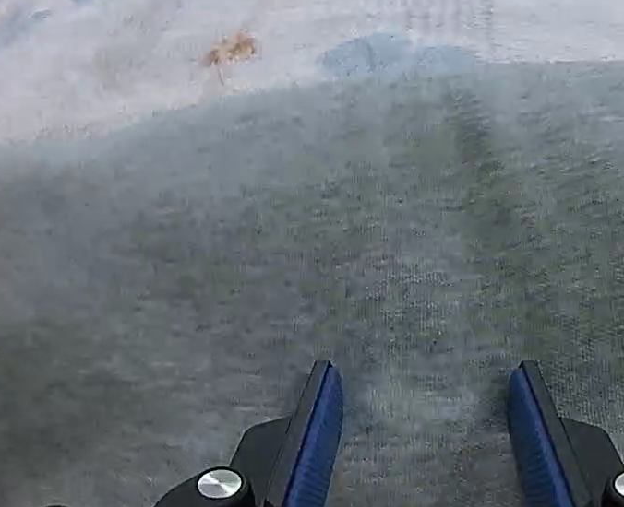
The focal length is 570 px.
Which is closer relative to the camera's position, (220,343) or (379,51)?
(220,343)

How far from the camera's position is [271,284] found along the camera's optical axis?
145mm

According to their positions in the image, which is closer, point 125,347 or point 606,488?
point 606,488

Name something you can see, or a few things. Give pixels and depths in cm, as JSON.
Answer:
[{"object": "large grey garment", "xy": [464, 265], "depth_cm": 13.4}]

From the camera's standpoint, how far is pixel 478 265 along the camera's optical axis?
133mm

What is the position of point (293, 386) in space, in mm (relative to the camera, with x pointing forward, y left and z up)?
(127, 5, -30)

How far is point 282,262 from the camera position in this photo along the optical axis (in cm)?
14.8

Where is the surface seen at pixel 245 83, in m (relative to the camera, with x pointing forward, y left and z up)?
(0.290, 0.037, 0.089)

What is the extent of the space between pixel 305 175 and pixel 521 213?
6.1 cm

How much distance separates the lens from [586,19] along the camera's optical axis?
0.271 meters

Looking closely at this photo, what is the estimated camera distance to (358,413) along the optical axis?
0.119 meters

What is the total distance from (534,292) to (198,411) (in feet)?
0.277

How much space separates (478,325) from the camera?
0.410 feet

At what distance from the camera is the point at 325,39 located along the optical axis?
30.4 cm

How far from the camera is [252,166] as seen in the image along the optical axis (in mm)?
169

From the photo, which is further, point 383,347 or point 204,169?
point 204,169

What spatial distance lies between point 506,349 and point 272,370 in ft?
0.176
